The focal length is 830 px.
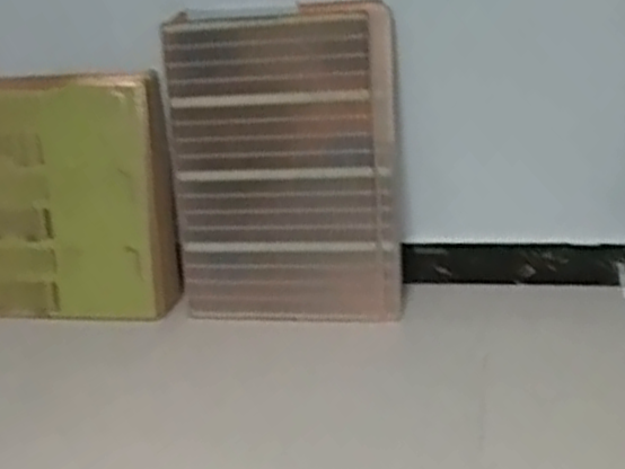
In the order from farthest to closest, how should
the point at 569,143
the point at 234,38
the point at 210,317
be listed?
the point at 569,143 → the point at 210,317 → the point at 234,38

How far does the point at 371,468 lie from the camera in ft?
5.268

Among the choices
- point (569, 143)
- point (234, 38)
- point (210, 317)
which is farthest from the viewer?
point (569, 143)

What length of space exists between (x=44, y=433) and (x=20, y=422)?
0.179 feet

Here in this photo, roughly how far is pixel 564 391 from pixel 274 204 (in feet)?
2.124

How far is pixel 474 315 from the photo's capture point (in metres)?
1.626

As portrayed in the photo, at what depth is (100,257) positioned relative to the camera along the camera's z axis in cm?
176.6

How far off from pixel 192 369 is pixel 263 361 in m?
0.158

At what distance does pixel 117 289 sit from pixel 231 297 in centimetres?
25.4

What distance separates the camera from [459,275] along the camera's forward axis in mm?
1682

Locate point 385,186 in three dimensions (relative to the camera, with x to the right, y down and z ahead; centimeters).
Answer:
(14.0, -9.2, 159.1)

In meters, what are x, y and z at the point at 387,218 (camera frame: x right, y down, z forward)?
(0.147, -0.032, 1.615)

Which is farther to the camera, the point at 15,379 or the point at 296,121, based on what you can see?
the point at 15,379

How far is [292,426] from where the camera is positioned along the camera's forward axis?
1.690m

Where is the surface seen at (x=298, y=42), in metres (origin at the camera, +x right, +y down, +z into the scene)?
(-0.026, -0.354, 1.523)

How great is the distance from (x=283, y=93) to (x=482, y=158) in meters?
0.817

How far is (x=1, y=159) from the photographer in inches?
69.10

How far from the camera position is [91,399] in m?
1.764

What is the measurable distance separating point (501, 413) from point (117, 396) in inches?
31.27

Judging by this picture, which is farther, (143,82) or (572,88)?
(572,88)

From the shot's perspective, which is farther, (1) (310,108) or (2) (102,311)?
(2) (102,311)

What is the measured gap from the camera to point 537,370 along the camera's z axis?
1.535 m

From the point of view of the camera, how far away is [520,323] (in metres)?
1.586
